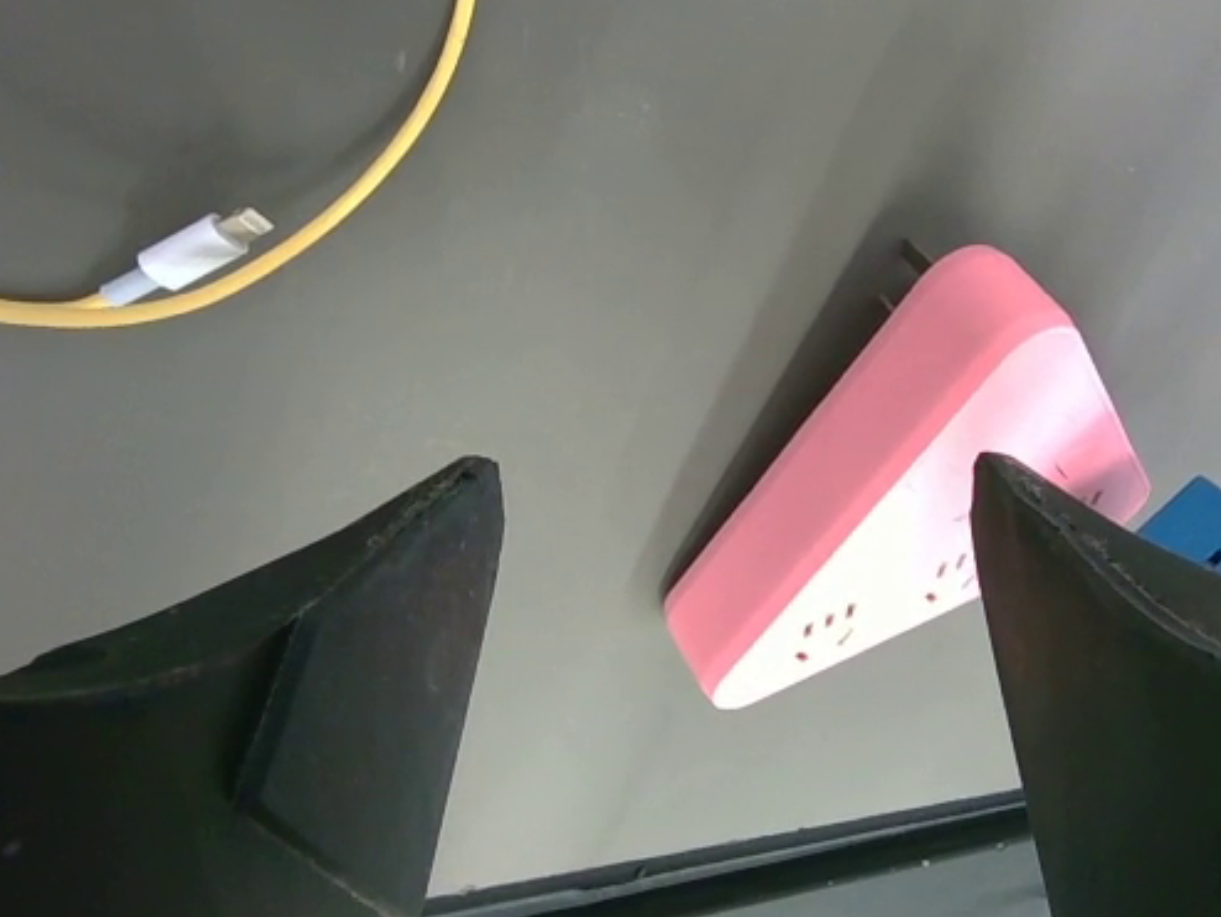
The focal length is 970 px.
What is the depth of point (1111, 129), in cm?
25.4
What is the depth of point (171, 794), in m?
0.065
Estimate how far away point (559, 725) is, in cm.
27.6
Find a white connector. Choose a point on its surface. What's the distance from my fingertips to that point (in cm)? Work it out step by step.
Where the fingertips would meet: at (733, 479), depth ≈ 14.9 cm
White connector: at (211, 243), depth ≈ 15.9 cm
Forward = object depth − fingertip depth = 15.9 − 14.9 = 1.0 cm
Right of the fingertips ≈ -8.6 cm
Down from the fingertips ≈ -3.8 cm
Total distance = √(forward² + right² + down²) = √(1.0² + (-8.6)² + (-3.8)²) = 9.5 cm
